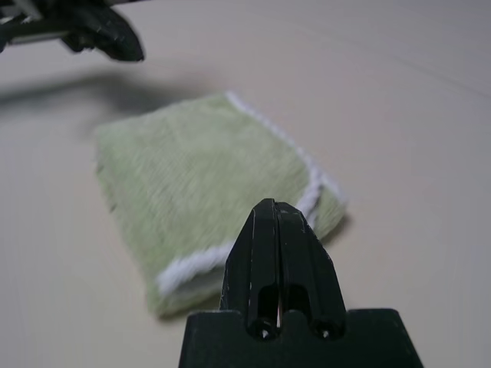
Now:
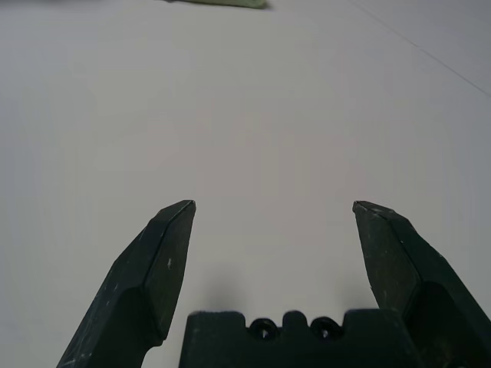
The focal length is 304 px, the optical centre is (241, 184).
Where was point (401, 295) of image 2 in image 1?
on the gripper
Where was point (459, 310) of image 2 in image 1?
on the gripper
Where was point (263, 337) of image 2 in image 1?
on the gripper
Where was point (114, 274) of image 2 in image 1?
on the gripper
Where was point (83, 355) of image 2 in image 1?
on the gripper
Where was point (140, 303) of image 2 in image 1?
on the gripper
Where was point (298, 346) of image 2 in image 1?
on the gripper
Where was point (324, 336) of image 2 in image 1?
on the gripper
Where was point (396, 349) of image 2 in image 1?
on the gripper
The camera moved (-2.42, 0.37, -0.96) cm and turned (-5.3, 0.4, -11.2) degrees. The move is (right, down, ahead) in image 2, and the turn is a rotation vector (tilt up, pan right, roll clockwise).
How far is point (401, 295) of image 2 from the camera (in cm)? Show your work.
In image 1: it moves with the camera, so can't triangulate
Depth ≈ 8.3 cm
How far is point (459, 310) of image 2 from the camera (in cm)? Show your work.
In image 1: it moves with the camera, so can't triangulate
Depth ≈ 6.8 cm
